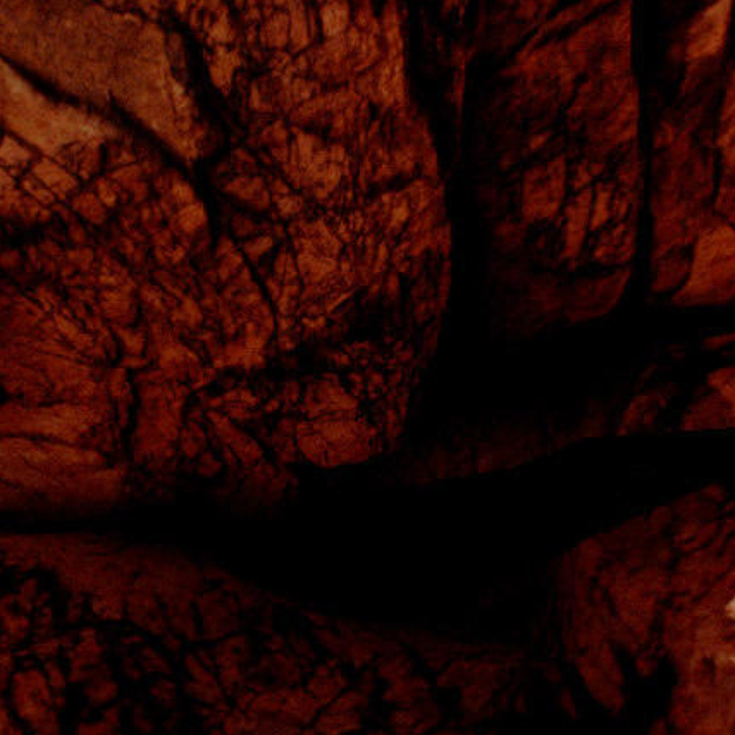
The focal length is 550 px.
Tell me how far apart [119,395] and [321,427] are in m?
2.67

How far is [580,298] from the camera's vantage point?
7.38m

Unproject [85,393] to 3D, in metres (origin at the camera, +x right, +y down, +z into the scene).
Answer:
(-3.69, 0.34, 6.89)

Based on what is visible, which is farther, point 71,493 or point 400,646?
point 71,493

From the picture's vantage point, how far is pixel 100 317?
625 centimetres

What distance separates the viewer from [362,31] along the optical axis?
17.1ft

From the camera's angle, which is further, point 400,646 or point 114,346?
point 114,346

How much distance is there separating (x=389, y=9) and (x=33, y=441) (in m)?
6.82

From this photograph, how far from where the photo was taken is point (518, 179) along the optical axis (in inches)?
252

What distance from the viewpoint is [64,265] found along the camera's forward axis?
598cm

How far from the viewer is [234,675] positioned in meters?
5.51

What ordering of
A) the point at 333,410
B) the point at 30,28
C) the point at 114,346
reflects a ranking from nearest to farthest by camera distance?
the point at 30,28, the point at 114,346, the point at 333,410

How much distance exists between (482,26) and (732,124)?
3044 millimetres

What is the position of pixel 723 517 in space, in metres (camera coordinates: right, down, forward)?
(2.85, 1.22, 4.62)

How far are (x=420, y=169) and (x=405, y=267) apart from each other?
105 cm

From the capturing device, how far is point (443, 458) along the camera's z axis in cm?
922

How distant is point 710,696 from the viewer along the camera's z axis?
3.68 metres

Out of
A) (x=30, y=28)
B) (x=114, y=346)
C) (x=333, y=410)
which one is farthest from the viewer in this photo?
(x=333, y=410)

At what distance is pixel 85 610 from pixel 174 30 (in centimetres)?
600

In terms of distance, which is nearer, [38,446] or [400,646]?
[400,646]

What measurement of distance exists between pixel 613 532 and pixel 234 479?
509 cm

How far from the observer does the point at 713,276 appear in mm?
7255

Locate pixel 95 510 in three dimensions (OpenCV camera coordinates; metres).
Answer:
(-4.15, 2.18, 7.98)
